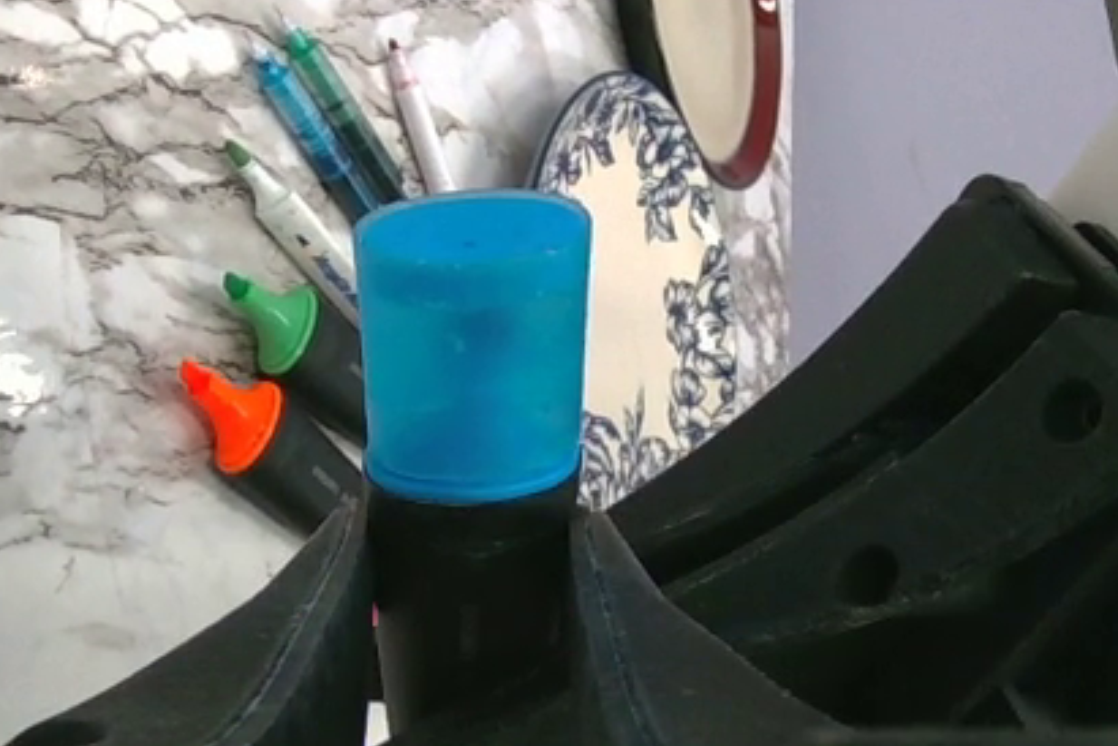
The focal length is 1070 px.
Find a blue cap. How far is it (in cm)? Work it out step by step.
Location: (474, 273)
Edges: (473, 191), (473, 502)
Size in the image = 502 − 191 = 311 px
True size ≈ 3.8 cm
Distance = focal length × true size / size in the image = 1070 × 3.8 / 311 = 13.1 cm
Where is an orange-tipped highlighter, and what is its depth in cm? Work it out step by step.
Location: (276, 456)
Edges: (223, 473), (290, 405)
Size in the image = √((290 − 223)² + (473 − 405)²) = 95 px
True size ≈ 2.4 cm
Distance = focal length × true size / size in the image = 1070 × 2.4 / 95 = 27.0 cm
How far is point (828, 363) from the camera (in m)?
0.159
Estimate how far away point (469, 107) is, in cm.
38.3
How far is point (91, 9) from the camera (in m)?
0.245
